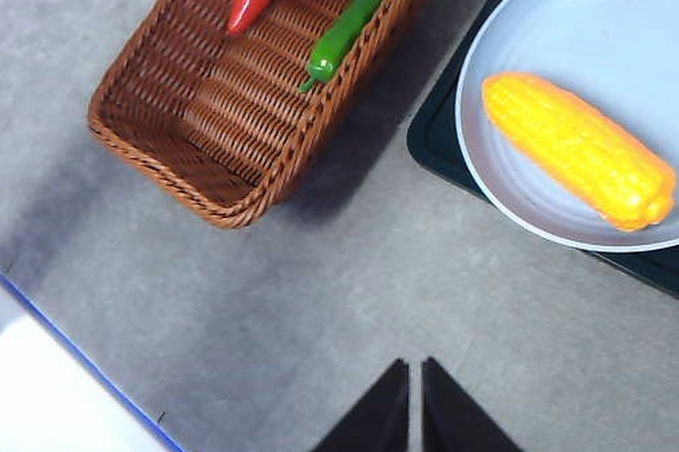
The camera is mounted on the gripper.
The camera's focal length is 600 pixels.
Check whether the width of the orange-yellow ribbed corn is under 2.2 centimeters.
No.
What's the biggest dimension of the orange-yellow ribbed corn? No need to be exact. Tell me briefly.
End to end, the orange-yellow ribbed corn spans about 13 centimeters.
